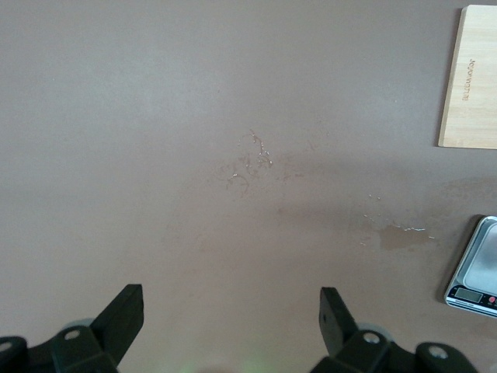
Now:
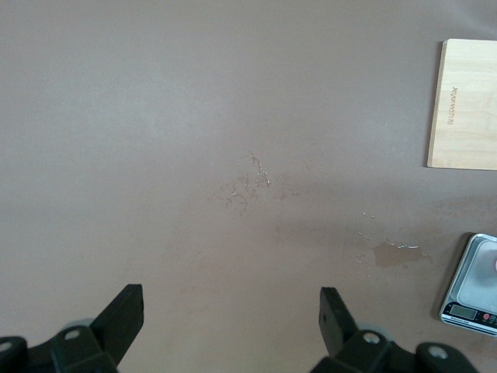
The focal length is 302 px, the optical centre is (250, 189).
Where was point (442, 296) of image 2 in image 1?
[447, 279]
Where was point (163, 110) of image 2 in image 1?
[159, 87]
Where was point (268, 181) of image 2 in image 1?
[270, 161]
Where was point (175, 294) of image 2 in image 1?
[175, 277]
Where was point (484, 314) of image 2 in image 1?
[490, 297]
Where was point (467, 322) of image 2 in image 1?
[472, 305]
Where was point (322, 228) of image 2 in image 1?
[326, 210]
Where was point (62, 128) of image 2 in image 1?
[53, 106]
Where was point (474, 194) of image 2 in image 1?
[486, 175]
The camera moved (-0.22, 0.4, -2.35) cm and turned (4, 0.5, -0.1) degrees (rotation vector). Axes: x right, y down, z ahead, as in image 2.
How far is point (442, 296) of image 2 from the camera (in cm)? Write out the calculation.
In image 1: (447, 279)
Lens distortion: small
Corrected for the turn = (447, 279) rotated by (-4, -0.5, 0.1) degrees = (448, 302)
Parallax in x = 448 - 442 = 6 px, too small to triangulate
Depth by eye: about 64.5 cm
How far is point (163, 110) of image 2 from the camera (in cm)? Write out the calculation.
In image 1: (159, 87)
Lens distortion: small
Corrected for the turn = (159, 87) rotated by (-4, -0.5, 0.1) degrees = (158, 110)
Parallax in x = 158 - 163 = -5 px, too small to triangulate
Depth by eye: about 58.0 cm
